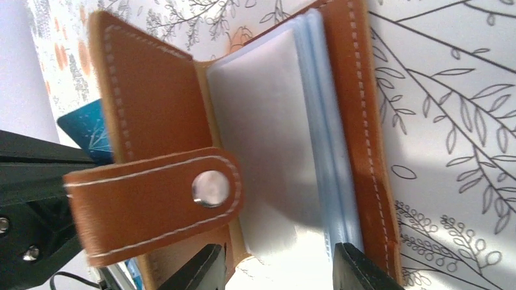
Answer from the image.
How much more must the gripper move forward for its fingers to be level with the blue VIP card at [81, 123]?
Answer: 0.039 meters
From this vantage point, how far off is the card holder at [138, 216]?
Answer: 0.070 meters
Operator check: the card holder at [138, 216] left or right of TCP?
Answer: Left
From the jaws, how far left or right is the blue VIP card at [81, 123]?
Answer: 0.086 meters left
